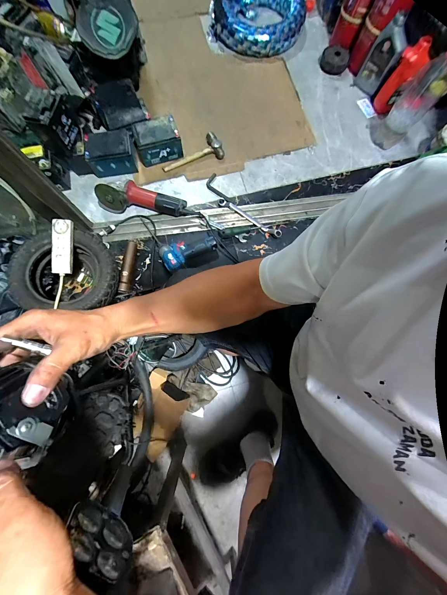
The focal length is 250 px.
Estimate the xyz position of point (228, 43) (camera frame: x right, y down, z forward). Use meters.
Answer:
(0.023, -1.110, 1.070)

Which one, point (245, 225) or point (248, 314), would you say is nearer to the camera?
point (248, 314)

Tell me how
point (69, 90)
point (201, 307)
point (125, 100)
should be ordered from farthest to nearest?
point (125, 100), point (69, 90), point (201, 307)

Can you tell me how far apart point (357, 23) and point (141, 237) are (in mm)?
1257

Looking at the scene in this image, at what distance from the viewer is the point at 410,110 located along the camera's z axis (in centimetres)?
87.0

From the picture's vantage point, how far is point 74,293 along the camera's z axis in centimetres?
81.9

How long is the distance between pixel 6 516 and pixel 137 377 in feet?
2.219

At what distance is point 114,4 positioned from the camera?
2.478ft

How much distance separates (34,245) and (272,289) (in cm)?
66.8

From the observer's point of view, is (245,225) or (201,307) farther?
(245,225)

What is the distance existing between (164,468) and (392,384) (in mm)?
817

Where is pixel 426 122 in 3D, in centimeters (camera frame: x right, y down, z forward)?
(75.6, -65.2, 91.4)

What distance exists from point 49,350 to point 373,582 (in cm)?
110.1

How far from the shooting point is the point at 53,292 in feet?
2.617

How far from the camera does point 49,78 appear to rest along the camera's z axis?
74.3 cm

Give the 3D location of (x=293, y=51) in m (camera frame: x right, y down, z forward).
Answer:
(0.303, -1.071, 1.069)

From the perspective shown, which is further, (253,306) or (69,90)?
(69,90)

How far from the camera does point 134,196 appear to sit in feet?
2.732

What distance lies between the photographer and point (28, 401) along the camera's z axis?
0.238 metres

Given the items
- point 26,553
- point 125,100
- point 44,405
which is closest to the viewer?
point 26,553

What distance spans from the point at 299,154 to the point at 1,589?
1.181 m

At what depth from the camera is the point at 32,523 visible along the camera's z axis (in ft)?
0.560

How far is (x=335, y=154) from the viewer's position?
3.189ft
